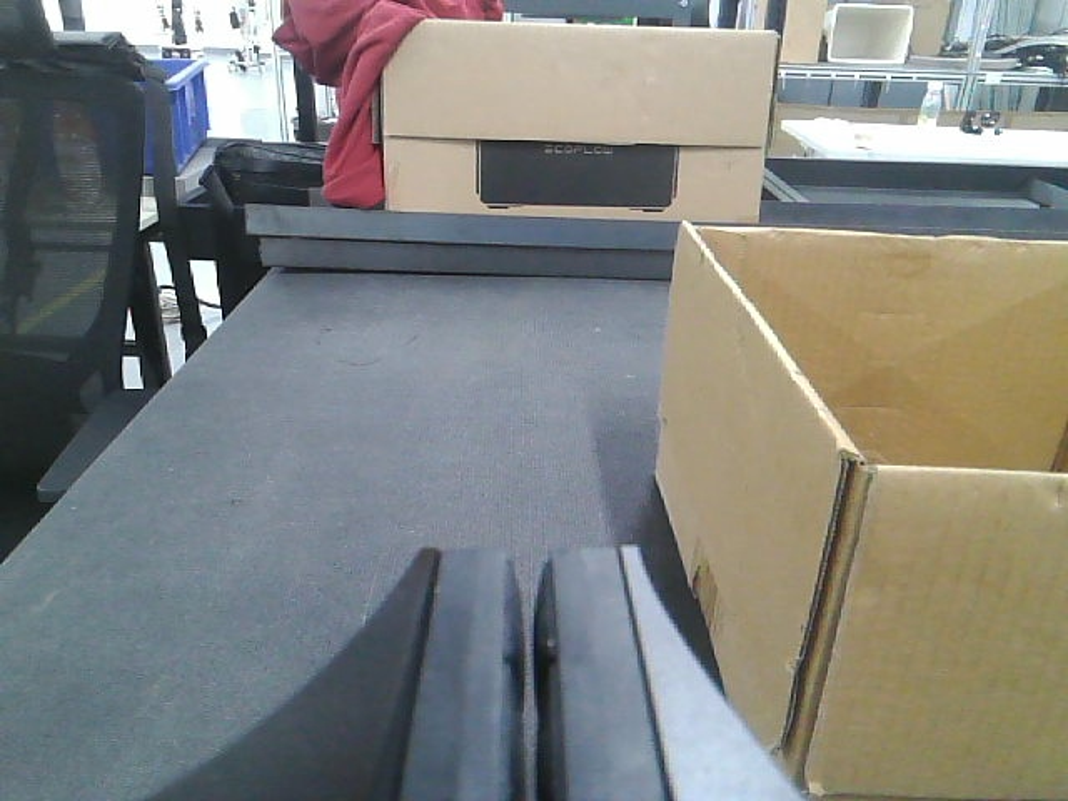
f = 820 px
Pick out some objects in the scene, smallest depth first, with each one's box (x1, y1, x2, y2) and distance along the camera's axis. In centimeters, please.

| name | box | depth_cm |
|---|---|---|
| closed cardboard box | [657, 225, 1068, 799] | 27.6 |
| red cloth | [274, 0, 502, 209] | 95.6 |
| closed cardboard box | [382, 20, 778, 222] | 96.0 |
| black mesh office chair | [0, 0, 145, 492] | 102.2 |

